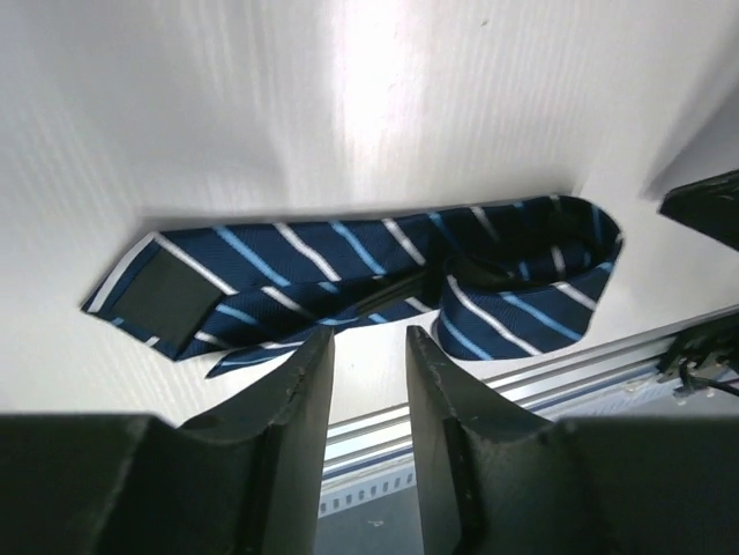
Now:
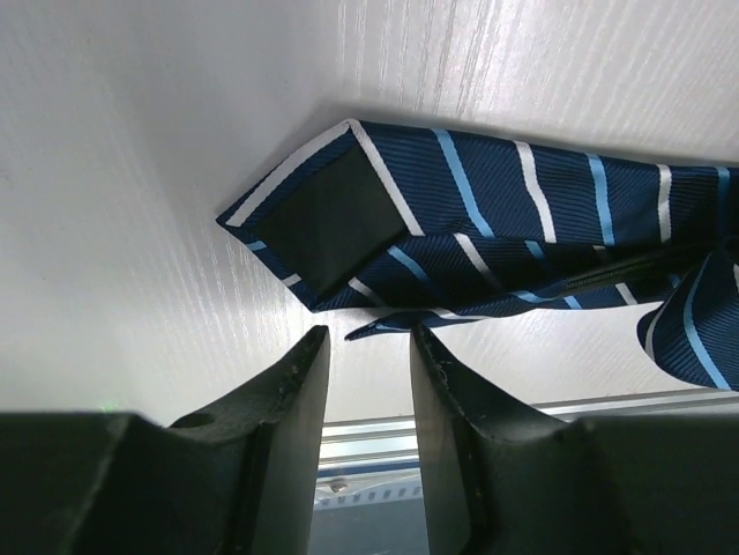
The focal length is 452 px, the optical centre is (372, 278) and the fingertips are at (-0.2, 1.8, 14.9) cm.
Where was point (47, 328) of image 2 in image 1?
out of view
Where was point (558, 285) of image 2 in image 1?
[351, 309]
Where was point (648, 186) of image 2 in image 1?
[383, 233]
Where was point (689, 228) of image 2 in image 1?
[434, 252]
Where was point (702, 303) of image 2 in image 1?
[450, 304]
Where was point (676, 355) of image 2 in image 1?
[451, 344]
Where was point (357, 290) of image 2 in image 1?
[203, 340]
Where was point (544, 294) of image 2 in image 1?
[342, 317]
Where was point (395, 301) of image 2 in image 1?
[237, 342]
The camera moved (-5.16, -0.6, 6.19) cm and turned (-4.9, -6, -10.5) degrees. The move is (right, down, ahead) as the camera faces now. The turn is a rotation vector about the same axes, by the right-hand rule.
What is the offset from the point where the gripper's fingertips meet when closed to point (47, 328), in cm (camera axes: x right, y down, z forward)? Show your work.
In image 1: out of view, so can't triangulate
Estimated depth: about 14.6 cm
Right of the camera = (x - centre x) * depth / focal length = (47 - 372) * 14.6 / 452 = -10.5 cm
Down from the camera = (y - centre y) * depth / focal length = (328 - 278) * 14.6 / 452 = 1.6 cm
From the fingertips = (right, down, depth) - fingertips = (-10.5, 1.6, 14.6) - (-0.2, 1.8, 14.9) = (-10.3, -0.2, -0.3) cm
Between the fingers? no
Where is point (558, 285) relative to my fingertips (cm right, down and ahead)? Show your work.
In image 1: (351, 309)
Lens distortion: small
Without the rotation = (351, 309) rotated by (4.9, 6, 10.5) degrees = (396, 270)
Disparity in x = 396 - 558 = -162 px
Pixels from centre = 396 - 372 = 24 px
Depth = (focal length * move right - pixels from centre * move ahead) / disparity = (452 * (-5.16) - 24 * 6.19) / (-162) = (-2332.32 - 148.56) / (-162) = -2480.88 / (-162) = 15.3 cm
Right of the camera = (x - centre x) * depth / focal length = (558 - 372) * 15.3 / 452 = 6.3 cm
Down from the camera = (y - centre y) * depth / focal length = (285 - 278) * 15.3 / 452 = 0.2 cm
From the fingertips = (right, down, depth) - fingertips = (6.3, 0.2, 15.3) - (-0.2, 1.8, 14.9) = (6.5, -1.6, 0.4) cm
Between the fingers? no
